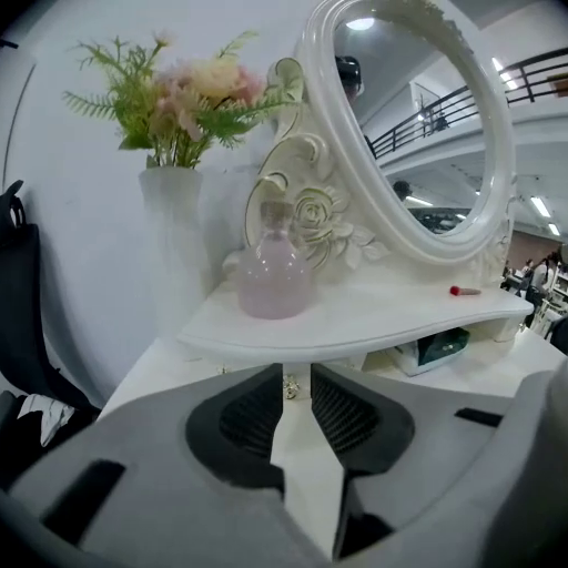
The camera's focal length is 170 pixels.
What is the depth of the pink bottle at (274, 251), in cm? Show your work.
Actual size ≈ 11.0 cm
Edge pixels: (274, 201), (274, 318)
Size in the image = 318 − 201 = 117 px
Depth = focal length × actual size ÷ size in the image = 170 × 11.0 ÷ 117 = 16.0 cm
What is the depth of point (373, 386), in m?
0.064
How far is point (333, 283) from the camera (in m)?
0.255
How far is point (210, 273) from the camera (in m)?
0.208
